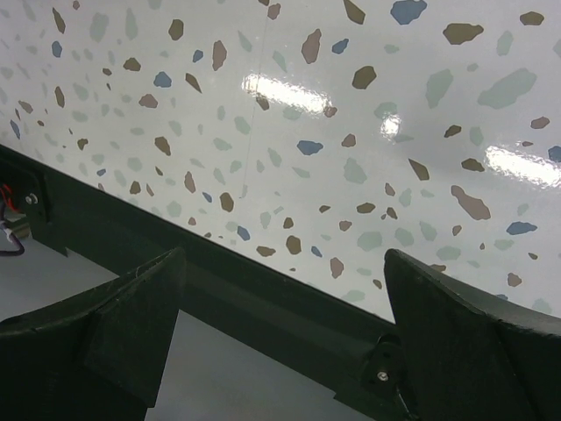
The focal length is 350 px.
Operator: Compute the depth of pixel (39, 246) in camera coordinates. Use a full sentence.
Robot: The estimated depth of pixel (39, 246) from the camera is 18.8 inches.
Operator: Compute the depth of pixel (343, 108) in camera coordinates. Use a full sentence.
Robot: From the viewpoint of this photo, pixel (343, 108) is 9.0 inches away.
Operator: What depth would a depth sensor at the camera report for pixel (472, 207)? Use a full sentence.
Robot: Pixel (472, 207) appears at a camera distance of 8.8 inches.
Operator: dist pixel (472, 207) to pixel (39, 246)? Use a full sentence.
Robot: In the real scene, pixel (472, 207) and pixel (39, 246) are separated by 21.1 inches, point to point.
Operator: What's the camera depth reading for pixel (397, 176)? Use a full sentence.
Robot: In camera coordinates, pixel (397, 176) has a depth of 9.2 inches.
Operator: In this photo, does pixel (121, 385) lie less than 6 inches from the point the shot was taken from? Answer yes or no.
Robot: Yes
